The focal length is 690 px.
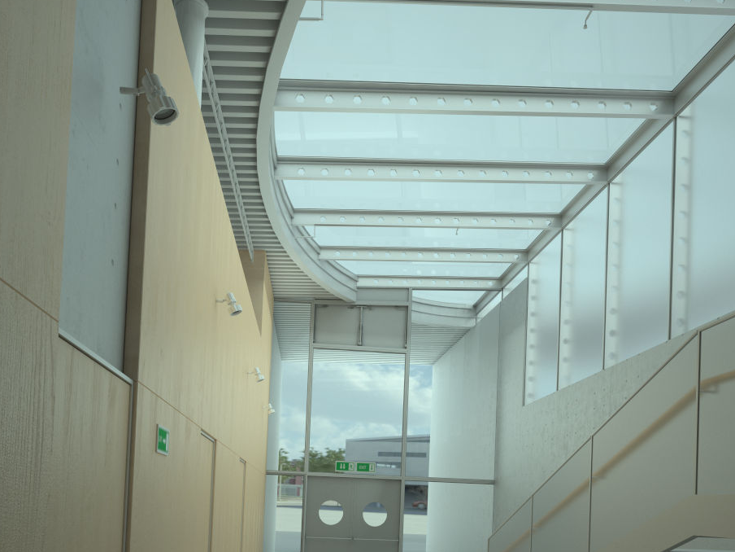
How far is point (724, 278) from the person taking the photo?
6937 mm

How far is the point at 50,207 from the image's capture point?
2.26 meters

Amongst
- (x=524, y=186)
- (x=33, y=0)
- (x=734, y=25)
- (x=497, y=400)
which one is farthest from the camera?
(x=497, y=400)

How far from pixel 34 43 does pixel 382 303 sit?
12.6m

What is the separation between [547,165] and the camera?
10136mm

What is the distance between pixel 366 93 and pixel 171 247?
462cm

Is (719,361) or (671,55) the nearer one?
(719,361)

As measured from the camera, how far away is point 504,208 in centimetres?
1157

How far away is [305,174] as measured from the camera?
981 cm

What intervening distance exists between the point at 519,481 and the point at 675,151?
6.22 meters

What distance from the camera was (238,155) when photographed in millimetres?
8556

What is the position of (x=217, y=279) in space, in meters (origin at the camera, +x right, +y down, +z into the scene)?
(-1.25, 0.04, 6.04)

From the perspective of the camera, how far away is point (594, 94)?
335 inches

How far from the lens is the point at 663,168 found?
864 centimetres

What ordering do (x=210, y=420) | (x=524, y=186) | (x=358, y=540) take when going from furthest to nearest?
(x=358, y=540)
(x=524, y=186)
(x=210, y=420)

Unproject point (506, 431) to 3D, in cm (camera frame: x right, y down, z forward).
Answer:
(274, 294, 1331)

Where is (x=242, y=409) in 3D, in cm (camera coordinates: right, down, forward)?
(-152, 157, 834)

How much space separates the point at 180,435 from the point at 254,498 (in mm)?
6542

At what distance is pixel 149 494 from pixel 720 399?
3.23 metres

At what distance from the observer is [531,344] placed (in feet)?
41.4

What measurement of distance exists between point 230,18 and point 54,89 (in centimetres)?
436

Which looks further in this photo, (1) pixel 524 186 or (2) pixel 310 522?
(2) pixel 310 522

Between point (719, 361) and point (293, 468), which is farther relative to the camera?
point (293, 468)
